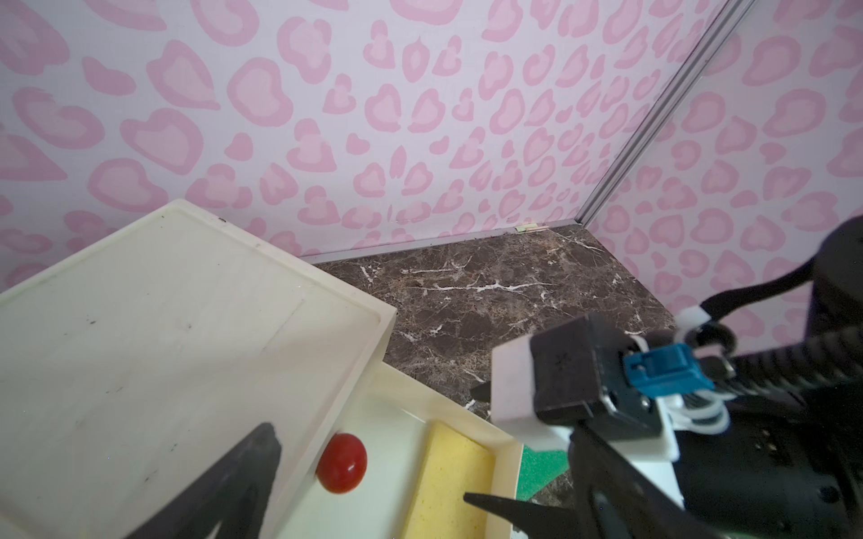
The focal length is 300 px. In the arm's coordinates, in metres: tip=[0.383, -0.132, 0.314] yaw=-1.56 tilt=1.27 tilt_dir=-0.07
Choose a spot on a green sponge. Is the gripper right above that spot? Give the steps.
Green sponge: pixel (544, 465)
Spot straight below the gripper: (383, 497)
Offset right in the picture ≈ 0.220 m
Offset up in the picture ≈ 0.071 m
Picture right, in the arm's axes = (cos(yaw), sin(yaw)) = (cos(-1.56), sin(-1.56)) = (0.011, -1.000)
Picture up, in the arm's axes = (-sin(yaw), cos(yaw)) = (1.000, 0.011)
Move = offset right × picture right + offset up × picture up = 0.220 × (0.011, -1.000) + 0.071 × (1.000, 0.011) = (0.073, -0.219) m
New position = tip + move = (0.383, -0.132) + (0.073, -0.219) = (0.456, -0.351) m
Distance to move = √(0.073² + (-0.219)²) = 0.231 m
Lined up (within 0.02 m)? 0.231 ≥ 0.02, so no
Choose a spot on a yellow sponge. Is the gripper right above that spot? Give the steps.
Yellow sponge: pixel (456, 470)
Spot straight below the gripper: (383, 497)
Offset right in the picture ≈ 0.084 m
Offset up in the picture ≈ 0.044 m
Picture right, in the arm's axes = (cos(yaw), sin(yaw)) = (cos(-1.56), sin(-1.56)) = (0.011, -1.000)
Picture up, in the arm's axes = (-sin(yaw), cos(yaw)) = (1.000, 0.011)
Move = offset right × picture right + offset up × picture up = 0.084 × (0.011, -1.000) + 0.044 × (1.000, 0.011) = (0.045, -0.084) m
New position = tip + move = (0.383, -0.132) + (0.045, -0.084) = (0.428, -0.216) m
Distance to move = √(0.045² + (-0.084)²) = 0.095 m
Lined up (within 0.02 m)? 0.095 ≥ 0.02, so no
